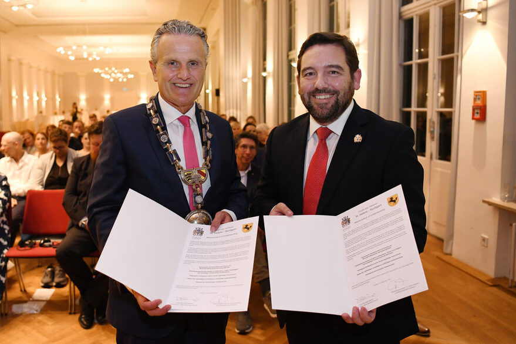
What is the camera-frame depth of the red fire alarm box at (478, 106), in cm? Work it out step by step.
Edge pixels: (480, 90), (478, 121)
Physical size across the view ≈ 30.8 cm
Size in pixels = √((480 − 478)² + (121 − 90)²) = 31 px
Focal length ≈ 450 px
Depth = focal length × physical size ÷ size in pixels = 450 × 30.8 ÷ 31 = 447.1 cm
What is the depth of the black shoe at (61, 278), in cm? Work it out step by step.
Edge pixels: (59, 265), (59, 288)
Physical size across the view ≈ 22.7 cm
Size in pixels = 288 − 265 = 23 px
Depth = focal length × physical size ÷ size in pixels = 450 × 22.7 ÷ 23 = 444.1 cm
